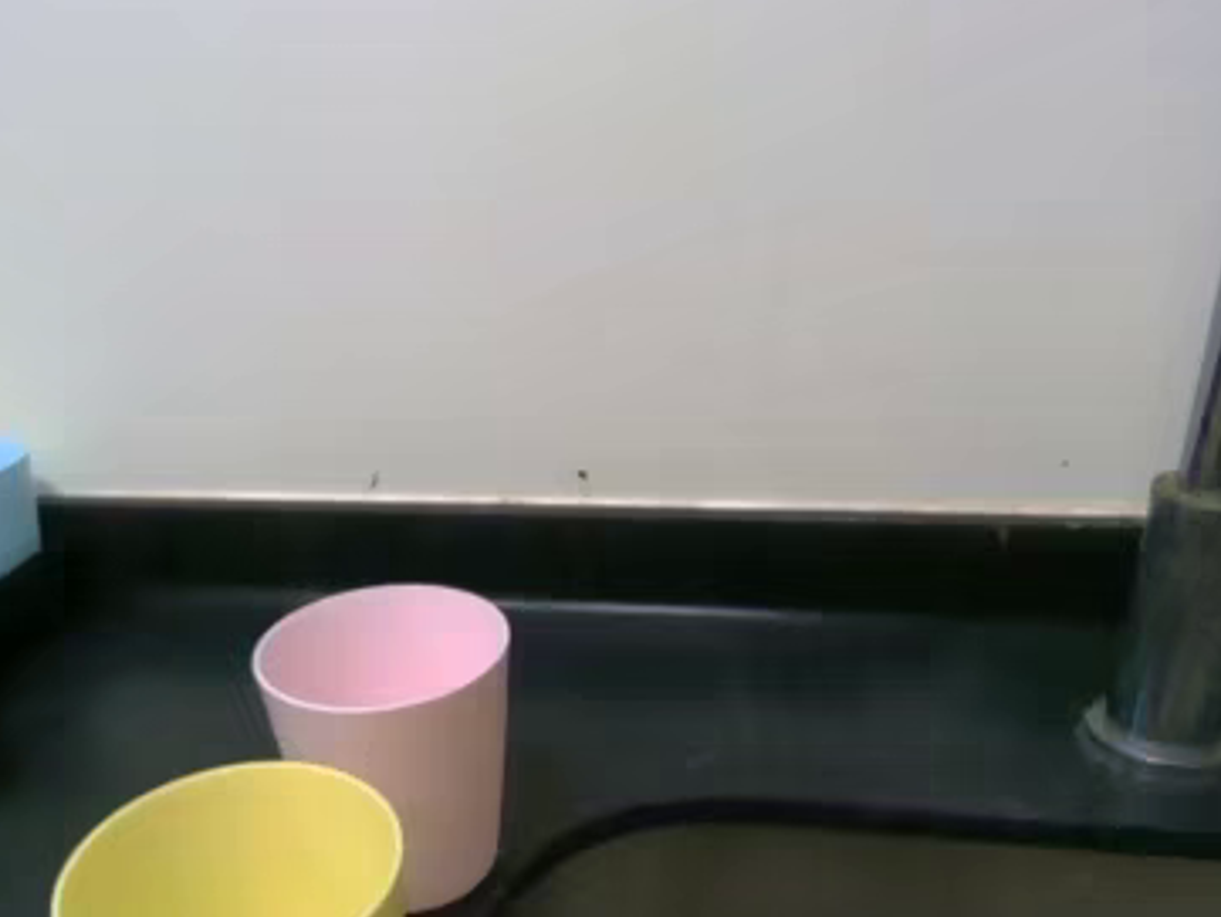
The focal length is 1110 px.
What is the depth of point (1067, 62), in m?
0.392
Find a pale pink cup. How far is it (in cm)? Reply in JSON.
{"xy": [380, 661], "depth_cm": 35.4}
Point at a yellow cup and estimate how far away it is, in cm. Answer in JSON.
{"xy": [231, 915], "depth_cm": 27.8}
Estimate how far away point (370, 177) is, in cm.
46.2
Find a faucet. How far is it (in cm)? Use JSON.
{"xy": [1161, 715], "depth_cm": 37.2}
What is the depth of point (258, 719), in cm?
44.9
